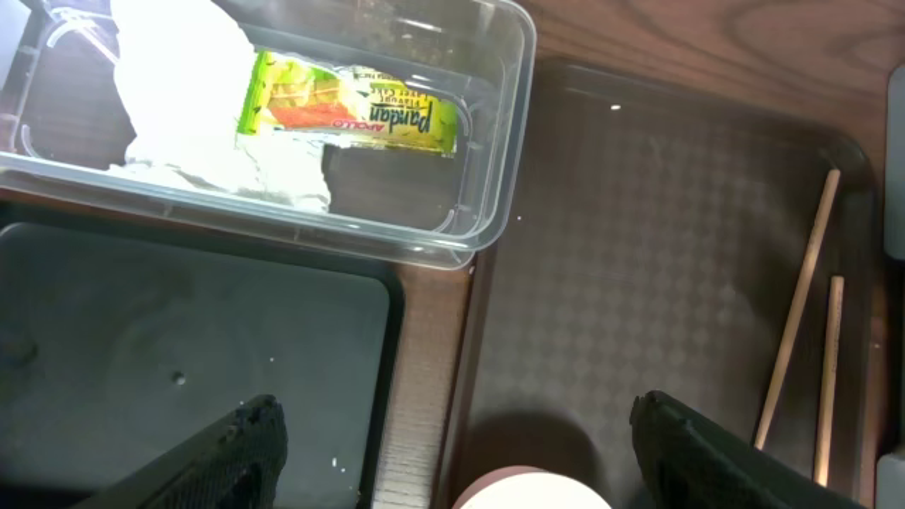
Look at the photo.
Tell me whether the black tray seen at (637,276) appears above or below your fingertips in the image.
above
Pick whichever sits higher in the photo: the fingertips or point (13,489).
the fingertips
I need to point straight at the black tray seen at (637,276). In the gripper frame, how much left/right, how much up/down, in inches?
right: 5.2 in, down: 3.5 in
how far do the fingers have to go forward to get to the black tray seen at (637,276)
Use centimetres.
22.6 cm
